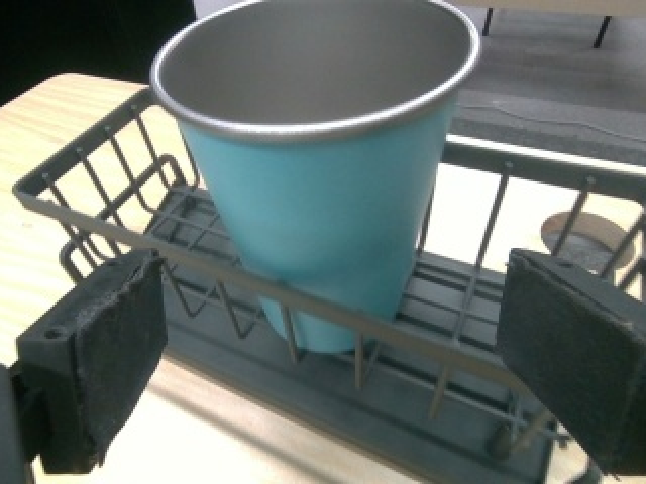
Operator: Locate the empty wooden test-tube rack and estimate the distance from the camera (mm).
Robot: I can't find the empty wooden test-tube rack in this picture.
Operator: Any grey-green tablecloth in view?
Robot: no
